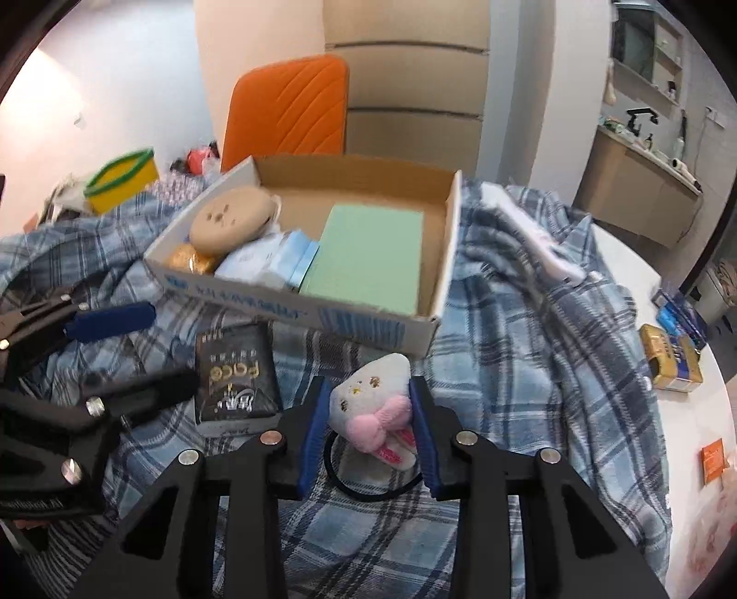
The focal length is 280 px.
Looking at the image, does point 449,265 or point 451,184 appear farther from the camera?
point 451,184

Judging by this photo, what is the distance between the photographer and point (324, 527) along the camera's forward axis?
10.0cm

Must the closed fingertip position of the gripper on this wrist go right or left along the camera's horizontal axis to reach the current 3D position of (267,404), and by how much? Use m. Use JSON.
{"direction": "left", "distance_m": 0.050}

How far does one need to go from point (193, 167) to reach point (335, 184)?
2.790 metres

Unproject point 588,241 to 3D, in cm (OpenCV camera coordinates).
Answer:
(22.4, -7.0, 21.7)

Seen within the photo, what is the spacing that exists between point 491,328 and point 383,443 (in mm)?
105

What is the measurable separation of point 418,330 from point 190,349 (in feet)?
0.487

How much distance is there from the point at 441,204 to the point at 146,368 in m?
0.295

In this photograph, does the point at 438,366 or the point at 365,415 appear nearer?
the point at 365,415

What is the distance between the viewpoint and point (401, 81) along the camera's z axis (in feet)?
2.205

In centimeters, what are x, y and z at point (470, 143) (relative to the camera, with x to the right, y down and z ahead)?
(34.6, -56.9, 79.8)

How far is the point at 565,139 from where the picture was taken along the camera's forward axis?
0.719m

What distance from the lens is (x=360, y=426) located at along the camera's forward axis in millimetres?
102

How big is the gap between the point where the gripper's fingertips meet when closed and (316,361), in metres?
0.049

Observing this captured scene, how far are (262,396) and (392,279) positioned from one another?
0.099 meters

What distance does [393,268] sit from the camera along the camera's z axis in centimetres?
17.2

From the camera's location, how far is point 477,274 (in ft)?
0.648

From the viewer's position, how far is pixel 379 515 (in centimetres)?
10.6

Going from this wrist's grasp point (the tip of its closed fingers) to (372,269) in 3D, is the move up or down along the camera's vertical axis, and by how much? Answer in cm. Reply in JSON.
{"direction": "up", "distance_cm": 6.2}

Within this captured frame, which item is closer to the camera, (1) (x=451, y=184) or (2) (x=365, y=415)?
(2) (x=365, y=415)

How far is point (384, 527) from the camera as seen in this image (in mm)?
102

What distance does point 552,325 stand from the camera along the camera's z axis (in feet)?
0.536

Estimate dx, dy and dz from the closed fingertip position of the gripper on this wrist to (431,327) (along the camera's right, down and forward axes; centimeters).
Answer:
(3.0, -2.8, 1.0)

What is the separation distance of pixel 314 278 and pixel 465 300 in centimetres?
10.7

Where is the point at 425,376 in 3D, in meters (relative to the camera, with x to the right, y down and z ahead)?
(0.030, 0.035, 0.145)

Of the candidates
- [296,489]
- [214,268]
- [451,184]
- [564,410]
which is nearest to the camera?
[296,489]

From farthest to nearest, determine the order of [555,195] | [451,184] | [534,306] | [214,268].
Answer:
[555,195]
[451,184]
[214,268]
[534,306]
